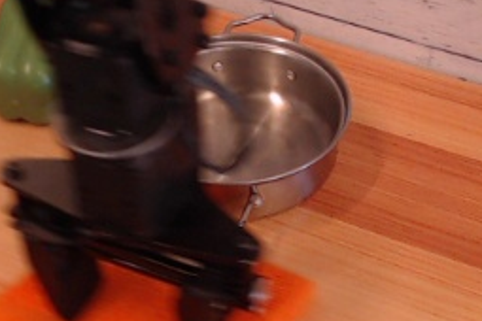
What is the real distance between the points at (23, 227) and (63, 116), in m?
0.07
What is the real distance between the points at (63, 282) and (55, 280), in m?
0.004
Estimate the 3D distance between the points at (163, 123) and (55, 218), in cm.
7.7
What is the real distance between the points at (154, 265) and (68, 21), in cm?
10.1
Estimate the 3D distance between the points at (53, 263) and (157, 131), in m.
0.09
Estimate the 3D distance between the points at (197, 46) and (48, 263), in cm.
11.1
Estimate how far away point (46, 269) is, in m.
0.43
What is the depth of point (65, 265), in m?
0.43
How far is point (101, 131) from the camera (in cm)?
36.3
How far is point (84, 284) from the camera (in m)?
0.45
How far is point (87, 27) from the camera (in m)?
0.34
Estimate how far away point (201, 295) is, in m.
0.40
